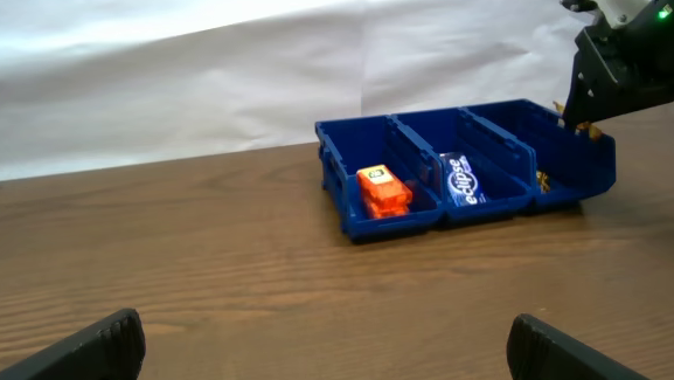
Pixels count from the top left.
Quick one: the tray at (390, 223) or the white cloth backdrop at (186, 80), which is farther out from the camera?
The white cloth backdrop.

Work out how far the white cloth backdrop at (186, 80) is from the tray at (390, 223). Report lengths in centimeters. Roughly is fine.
Approx. 37 centimeters.

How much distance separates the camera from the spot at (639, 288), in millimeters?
Approx. 338 millimeters.

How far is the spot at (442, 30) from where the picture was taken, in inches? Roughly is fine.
Approx. 23 inches.

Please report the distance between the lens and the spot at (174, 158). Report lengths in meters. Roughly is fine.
Approx. 0.59 meters.

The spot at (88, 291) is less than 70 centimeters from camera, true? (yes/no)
Yes.

